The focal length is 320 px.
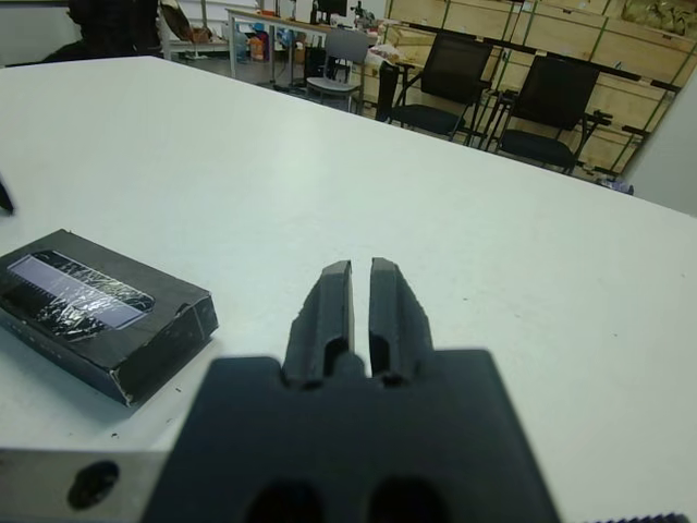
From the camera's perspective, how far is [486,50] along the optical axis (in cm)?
220.1

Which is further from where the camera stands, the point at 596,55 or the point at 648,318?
the point at 596,55

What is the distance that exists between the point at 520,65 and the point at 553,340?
9.217 ft

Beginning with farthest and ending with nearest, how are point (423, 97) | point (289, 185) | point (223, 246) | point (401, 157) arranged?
point (423, 97)
point (401, 157)
point (289, 185)
point (223, 246)

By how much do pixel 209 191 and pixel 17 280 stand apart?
0.175 meters

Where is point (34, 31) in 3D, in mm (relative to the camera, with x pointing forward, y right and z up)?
(1857, -2019, 1545)

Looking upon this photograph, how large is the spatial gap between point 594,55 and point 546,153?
77.9cm

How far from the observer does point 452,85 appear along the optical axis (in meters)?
2.344

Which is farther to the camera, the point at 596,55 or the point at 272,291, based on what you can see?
the point at 596,55

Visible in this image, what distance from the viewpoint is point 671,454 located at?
168 mm

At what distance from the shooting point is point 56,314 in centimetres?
14.5

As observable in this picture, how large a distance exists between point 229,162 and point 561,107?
250.3 cm

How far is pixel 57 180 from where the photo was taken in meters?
0.280

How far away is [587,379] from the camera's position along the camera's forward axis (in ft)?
0.658

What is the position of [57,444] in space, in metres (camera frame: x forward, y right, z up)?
(0.125, -0.121, -0.066)

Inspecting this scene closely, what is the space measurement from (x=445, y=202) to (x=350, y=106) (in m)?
2.716

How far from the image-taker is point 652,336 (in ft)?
0.802

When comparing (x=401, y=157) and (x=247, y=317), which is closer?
(x=247, y=317)

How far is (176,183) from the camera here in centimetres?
30.9

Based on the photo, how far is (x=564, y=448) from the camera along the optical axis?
16.3cm

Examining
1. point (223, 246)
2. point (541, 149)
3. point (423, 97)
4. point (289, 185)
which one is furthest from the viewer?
point (423, 97)

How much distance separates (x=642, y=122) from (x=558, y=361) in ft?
9.149

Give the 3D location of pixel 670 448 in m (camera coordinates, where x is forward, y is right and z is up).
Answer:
(0.171, 0.171, -0.092)
